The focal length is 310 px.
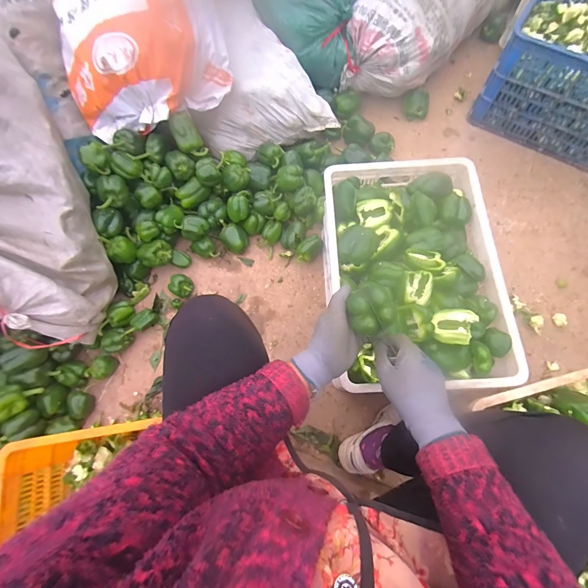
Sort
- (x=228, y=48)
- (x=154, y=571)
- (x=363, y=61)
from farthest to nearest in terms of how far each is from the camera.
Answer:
1. (x=363, y=61)
2. (x=228, y=48)
3. (x=154, y=571)

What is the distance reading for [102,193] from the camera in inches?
32.55

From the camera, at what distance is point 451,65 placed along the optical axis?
3.913 ft

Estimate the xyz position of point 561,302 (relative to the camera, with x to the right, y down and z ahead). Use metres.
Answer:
(0.845, 0.026, 0.966)

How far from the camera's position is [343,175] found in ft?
2.467

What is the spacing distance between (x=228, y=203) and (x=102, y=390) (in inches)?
25.44

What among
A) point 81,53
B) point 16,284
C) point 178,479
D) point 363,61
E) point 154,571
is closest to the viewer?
point 154,571

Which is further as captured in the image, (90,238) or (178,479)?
(90,238)

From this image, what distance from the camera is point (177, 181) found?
2.990 feet

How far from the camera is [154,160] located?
87.4cm

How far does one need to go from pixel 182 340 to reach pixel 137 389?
0.545m

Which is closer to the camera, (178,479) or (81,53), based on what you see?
(178,479)

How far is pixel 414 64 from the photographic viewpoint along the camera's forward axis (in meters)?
1.004

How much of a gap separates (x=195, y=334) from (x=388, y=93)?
1.133 metres

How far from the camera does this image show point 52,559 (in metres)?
0.172

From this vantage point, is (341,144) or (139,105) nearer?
(139,105)

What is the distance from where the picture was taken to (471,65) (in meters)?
1.175

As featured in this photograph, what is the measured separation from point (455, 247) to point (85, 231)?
2.874 feet

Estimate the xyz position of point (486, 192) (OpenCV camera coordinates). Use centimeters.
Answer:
(64.1, -33.8, 101.6)

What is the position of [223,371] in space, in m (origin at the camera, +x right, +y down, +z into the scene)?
(-0.103, 0.113, 0.444)

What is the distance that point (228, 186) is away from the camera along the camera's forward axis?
2.958 feet

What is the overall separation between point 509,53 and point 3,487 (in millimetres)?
1604

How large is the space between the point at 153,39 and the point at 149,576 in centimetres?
99.6
